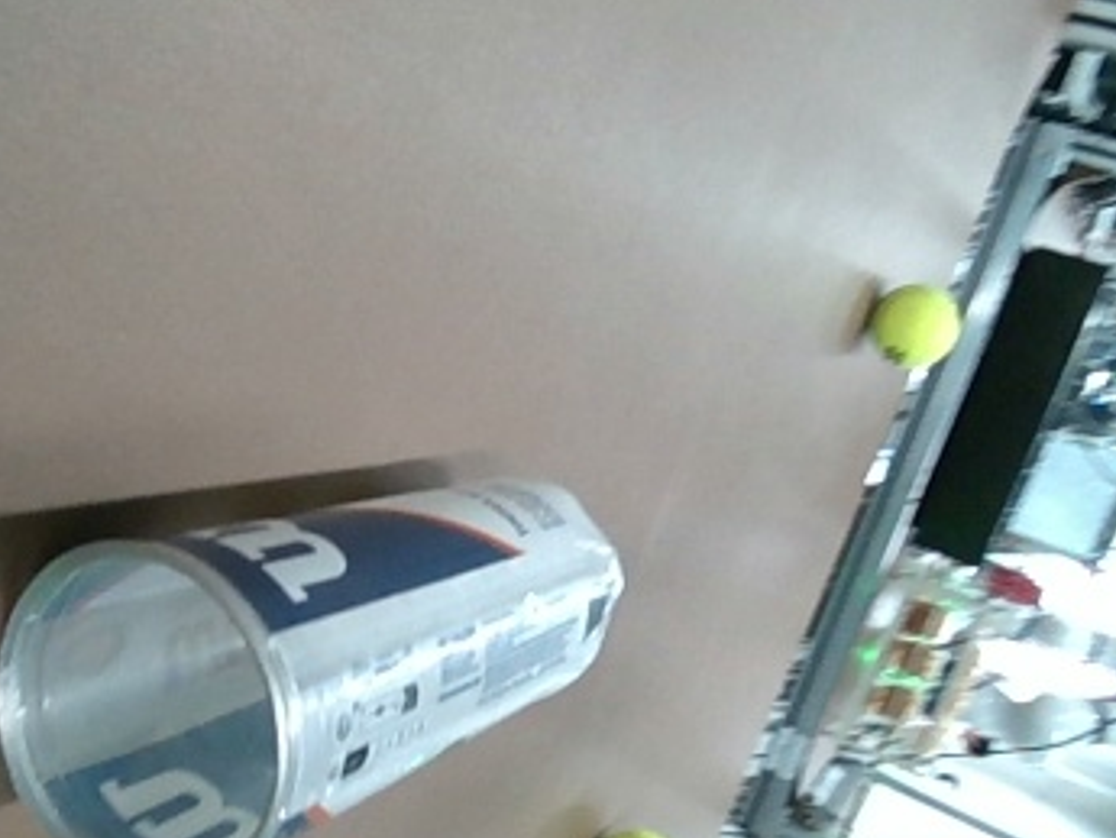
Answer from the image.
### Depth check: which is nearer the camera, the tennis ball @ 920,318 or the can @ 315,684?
can

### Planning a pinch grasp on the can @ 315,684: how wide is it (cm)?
6.9

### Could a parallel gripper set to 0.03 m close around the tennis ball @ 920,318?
no

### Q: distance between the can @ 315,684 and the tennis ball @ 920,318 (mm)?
838

